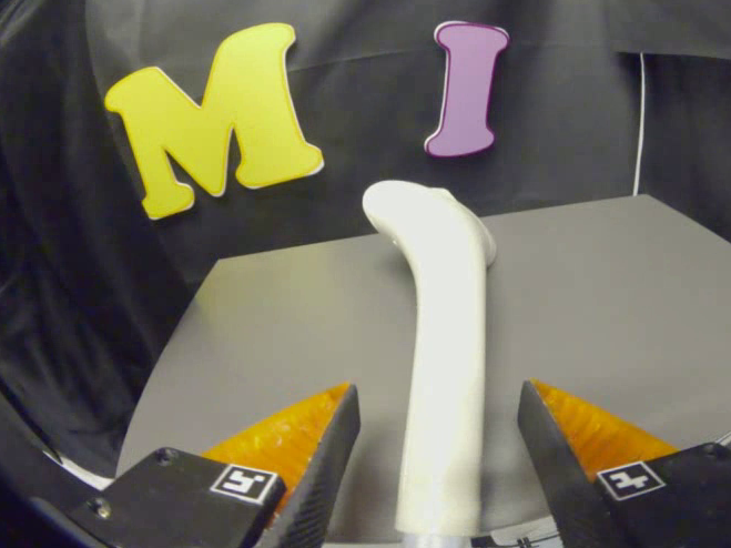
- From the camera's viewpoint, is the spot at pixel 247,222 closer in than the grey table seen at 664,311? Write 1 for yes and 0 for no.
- 0
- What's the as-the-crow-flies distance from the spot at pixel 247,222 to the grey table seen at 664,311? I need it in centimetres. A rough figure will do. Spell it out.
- Sixty centimetres
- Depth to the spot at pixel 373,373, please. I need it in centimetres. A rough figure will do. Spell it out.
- Nineteen centimetres
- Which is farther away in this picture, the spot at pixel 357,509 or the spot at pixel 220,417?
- The spot at pixel 220,417
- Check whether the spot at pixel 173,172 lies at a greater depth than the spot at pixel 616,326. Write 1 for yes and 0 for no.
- 1
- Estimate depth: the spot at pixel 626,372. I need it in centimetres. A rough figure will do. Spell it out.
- Fourteen centimetres
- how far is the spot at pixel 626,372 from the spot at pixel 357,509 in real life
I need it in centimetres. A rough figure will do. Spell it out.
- Fifteen centimetres
